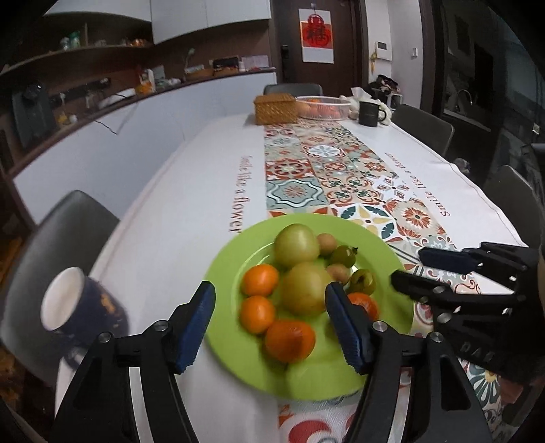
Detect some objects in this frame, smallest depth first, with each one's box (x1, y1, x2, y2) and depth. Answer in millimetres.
1. green plate: [206, 213, 413, 400]; 137 mm
2. gray chair: [392, 104, 454, 157]; 524 mm
3. black mug: [358, 101, 386, 127]; 650 mm
4. brown wicker basket: [254, 93, 298, 125]; 674 mm
5. clear plastic fruit basket: [296, 96, 350, 121]; 701 mm
6. gray chair: [263, 83, 323, 97]; 1046 mm
7. brown wicker basket: [185, 68, 214, 81]; 1396 mm

